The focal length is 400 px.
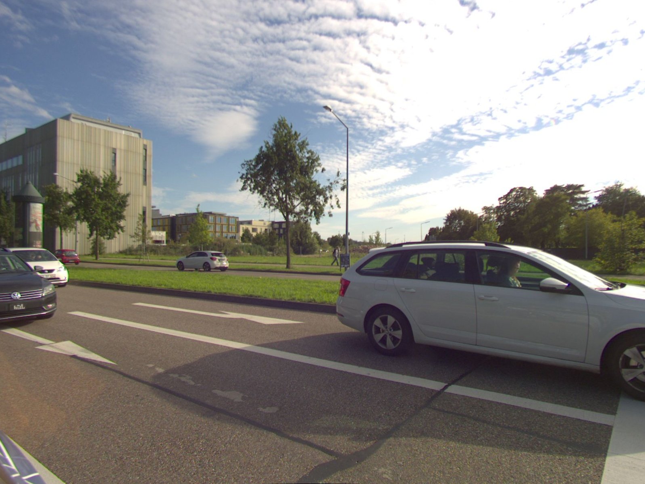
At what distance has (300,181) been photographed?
27537mm

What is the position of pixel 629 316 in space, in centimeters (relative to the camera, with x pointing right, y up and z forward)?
(284, -67, 378)

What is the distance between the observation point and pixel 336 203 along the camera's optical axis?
2975cm

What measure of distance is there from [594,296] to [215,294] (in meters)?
9.04

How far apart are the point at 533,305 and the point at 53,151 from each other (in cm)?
8507

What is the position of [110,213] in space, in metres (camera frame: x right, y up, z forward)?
(-24.70, 3.28, 46.40)

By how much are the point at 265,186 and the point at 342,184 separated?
5852 millimetres

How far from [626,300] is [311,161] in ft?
85.3

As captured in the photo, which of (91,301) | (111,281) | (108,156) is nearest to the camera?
(91,301)

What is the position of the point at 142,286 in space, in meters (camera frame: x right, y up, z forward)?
(-5.99, -1.44, 13.29)

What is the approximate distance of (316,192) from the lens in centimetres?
2901

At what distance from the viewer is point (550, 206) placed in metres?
76.0

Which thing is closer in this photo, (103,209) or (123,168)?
(103,209)

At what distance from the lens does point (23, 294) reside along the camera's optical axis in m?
8.16

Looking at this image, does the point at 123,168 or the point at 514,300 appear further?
the point at 123,168

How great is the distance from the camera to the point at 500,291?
14.6 feet

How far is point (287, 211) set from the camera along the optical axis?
96.6 feet

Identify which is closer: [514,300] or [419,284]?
[514,300]

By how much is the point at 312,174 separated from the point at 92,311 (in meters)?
23.8

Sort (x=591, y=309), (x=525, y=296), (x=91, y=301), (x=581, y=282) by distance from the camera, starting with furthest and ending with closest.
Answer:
1. (x=91, y=301)
2. (x=581, y=282)
3. (x=525, y=296)
4. (x=591, y=309)

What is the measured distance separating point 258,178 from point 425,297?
25.4 metres

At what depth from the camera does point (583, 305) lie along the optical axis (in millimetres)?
4003

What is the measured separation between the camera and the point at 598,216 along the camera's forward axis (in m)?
68.7
